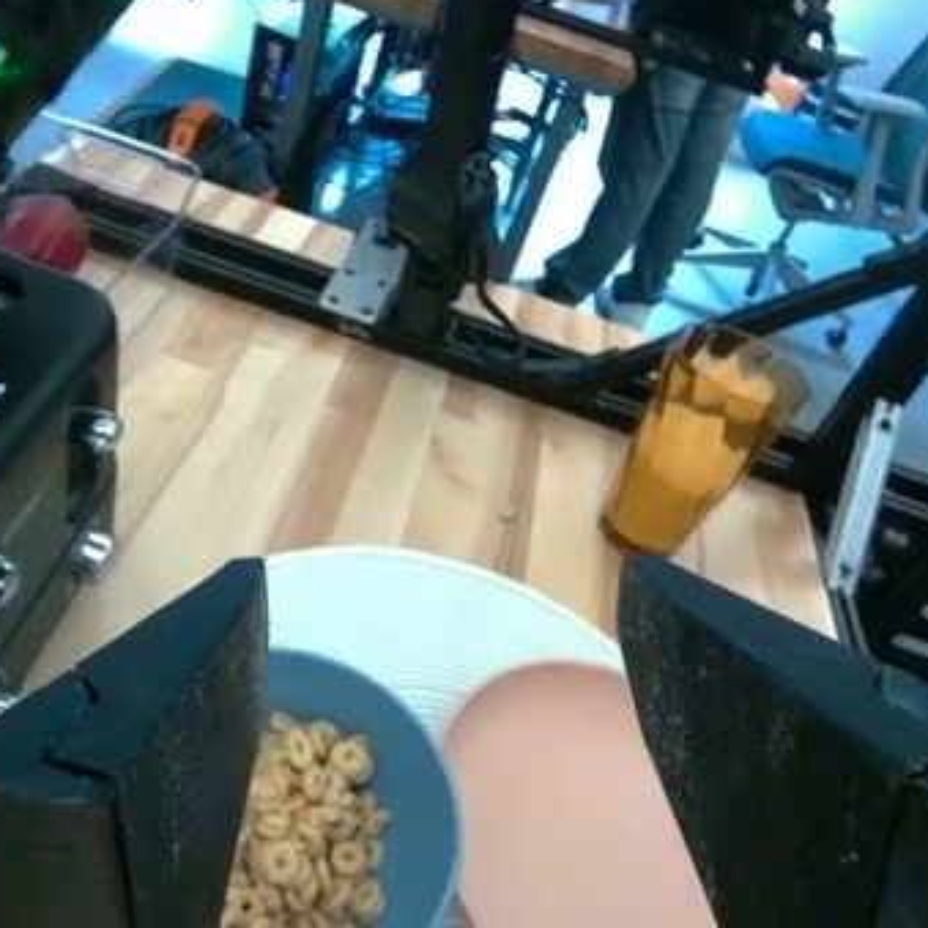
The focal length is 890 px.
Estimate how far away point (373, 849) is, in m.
0.408
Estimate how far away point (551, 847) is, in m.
0.449
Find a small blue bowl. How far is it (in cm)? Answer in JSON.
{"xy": [316, 691], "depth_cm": 42.5}
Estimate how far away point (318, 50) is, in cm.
203.2
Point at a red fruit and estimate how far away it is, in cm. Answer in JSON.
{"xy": [42, 231], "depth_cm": 65.4}
